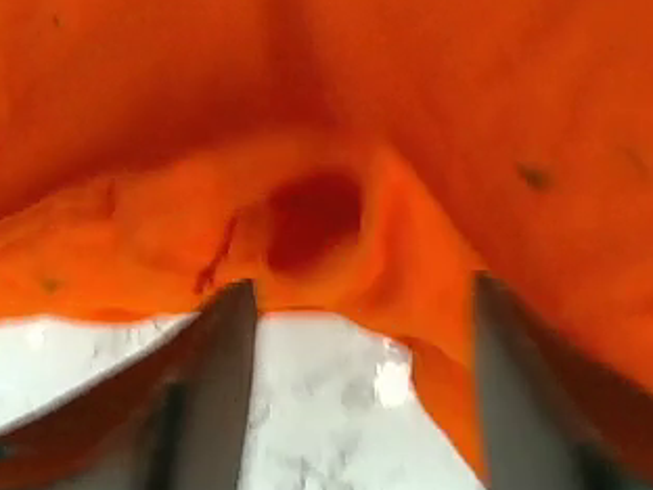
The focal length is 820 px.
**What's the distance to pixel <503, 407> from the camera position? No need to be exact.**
Roughly 12 cm.

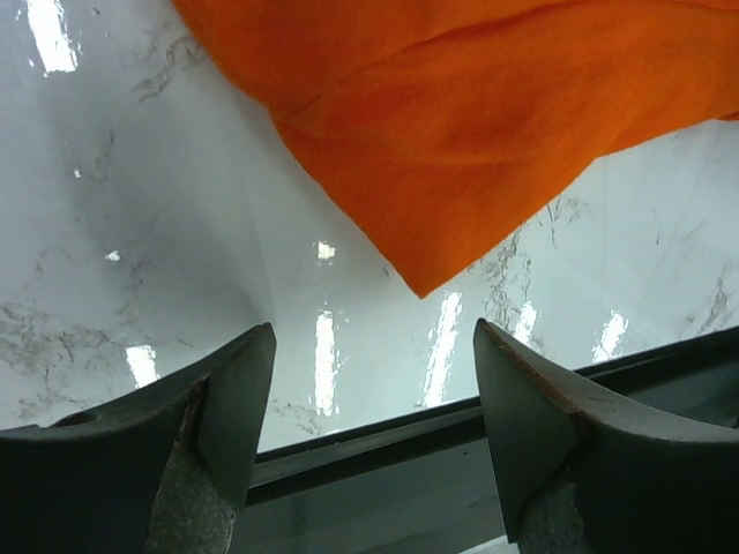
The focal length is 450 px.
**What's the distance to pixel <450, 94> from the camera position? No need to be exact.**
Roughly 12 cm.

